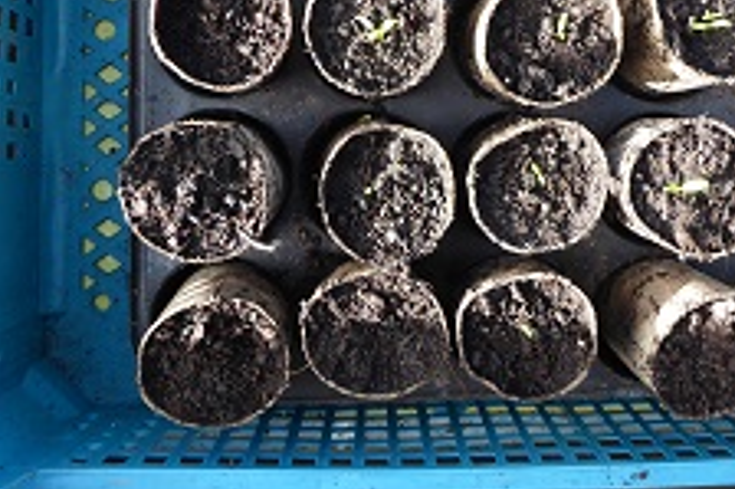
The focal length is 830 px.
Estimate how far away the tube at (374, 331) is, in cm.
31.0
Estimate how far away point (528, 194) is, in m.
0.290
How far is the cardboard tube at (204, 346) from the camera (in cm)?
31.2
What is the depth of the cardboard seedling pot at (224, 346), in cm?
31.2
